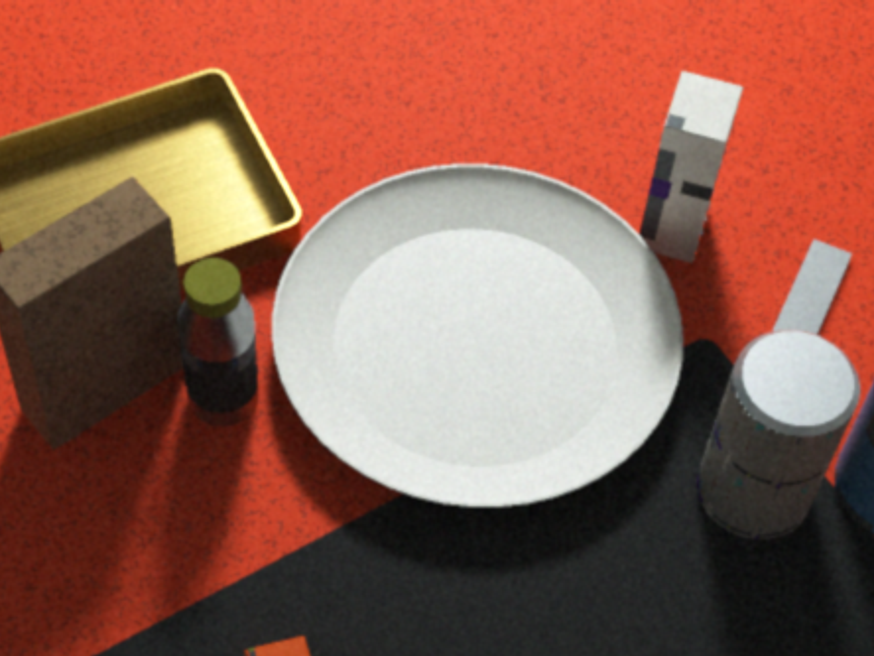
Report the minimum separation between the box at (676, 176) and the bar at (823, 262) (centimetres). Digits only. 6
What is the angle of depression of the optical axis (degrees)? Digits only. 56
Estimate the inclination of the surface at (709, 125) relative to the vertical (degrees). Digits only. 89
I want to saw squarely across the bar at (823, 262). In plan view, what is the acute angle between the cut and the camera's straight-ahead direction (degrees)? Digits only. 65
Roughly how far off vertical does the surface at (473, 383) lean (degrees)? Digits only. 90
